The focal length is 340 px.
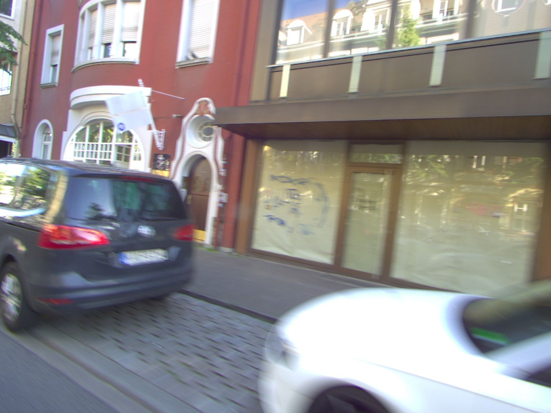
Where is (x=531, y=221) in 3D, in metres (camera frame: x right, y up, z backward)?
(4.14, -0.24, -5.42)

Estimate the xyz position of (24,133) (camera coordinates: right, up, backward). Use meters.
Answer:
(-10.70, 3.01, -14.73)

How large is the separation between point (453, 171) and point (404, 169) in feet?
2.76

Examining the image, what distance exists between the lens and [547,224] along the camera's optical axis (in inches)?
209

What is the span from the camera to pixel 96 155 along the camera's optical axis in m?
14.1

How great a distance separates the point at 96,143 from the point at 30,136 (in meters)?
3.03

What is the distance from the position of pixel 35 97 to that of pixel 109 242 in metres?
14.9

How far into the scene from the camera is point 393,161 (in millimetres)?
6616

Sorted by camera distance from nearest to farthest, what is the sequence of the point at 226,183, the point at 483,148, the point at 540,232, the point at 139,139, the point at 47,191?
the point at 47,191, the point at 540,232, the point at 483,148, the point at 226,183, the point at 139,139

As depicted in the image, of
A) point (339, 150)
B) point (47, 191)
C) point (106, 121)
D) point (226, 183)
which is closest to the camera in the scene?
point (47, 191)

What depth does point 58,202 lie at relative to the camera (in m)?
3.14

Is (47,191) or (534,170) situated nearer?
(47,191)

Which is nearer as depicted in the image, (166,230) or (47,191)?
(47,191)

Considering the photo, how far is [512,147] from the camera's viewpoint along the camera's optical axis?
18.5 ft

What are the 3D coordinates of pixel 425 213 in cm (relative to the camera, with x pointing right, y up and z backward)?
(278, -12, -627)

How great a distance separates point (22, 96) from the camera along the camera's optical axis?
15.2 meters

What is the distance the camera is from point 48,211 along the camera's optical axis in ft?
10.3

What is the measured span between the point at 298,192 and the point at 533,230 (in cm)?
436

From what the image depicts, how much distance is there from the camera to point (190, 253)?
13.8 feet

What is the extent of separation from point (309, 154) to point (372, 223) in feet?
6.75

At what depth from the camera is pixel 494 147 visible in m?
5.75

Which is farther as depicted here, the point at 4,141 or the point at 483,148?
the point at 4,141

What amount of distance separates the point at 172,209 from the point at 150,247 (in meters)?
0.53
